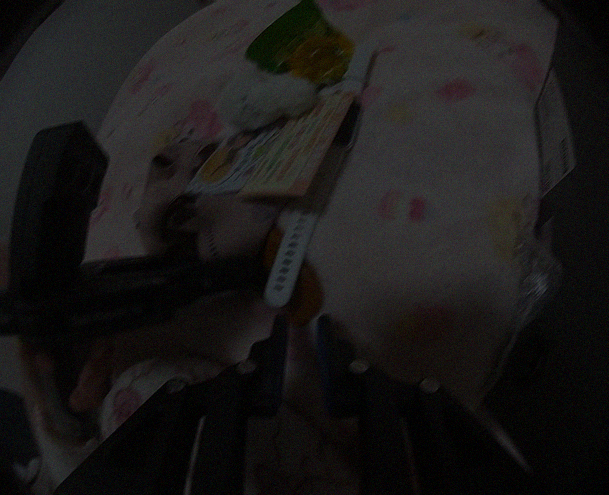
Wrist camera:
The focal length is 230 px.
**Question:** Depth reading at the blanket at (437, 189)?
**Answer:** The blanket at (437, 189) sits 10.7 cm from the camera.

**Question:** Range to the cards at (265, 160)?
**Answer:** The cards at (265, 160) sit 14.9 cm from the camera.

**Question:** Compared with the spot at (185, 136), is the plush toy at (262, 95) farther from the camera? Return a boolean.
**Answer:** False

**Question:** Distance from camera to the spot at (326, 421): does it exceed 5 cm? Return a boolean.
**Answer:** True

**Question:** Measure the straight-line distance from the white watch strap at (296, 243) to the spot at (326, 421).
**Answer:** A straight line from the white watch strap at (296, 243) to the spot at (326, 421) would be 10.3 cm long.

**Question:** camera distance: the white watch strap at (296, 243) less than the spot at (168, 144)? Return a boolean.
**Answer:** True

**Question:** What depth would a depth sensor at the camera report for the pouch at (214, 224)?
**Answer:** From the viewpoint of this photo, the pouch at (214, 224) is 15.0 cm away.

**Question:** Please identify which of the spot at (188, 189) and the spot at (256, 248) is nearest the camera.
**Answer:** From the camera's viewpoint, the closer of the spot at (188, 189) and the spot at (256, 248) is the spot at (256, 248).

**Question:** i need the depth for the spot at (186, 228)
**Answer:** In this image, the depth of the spot at (186, 228) is roughly 16.0 cm.

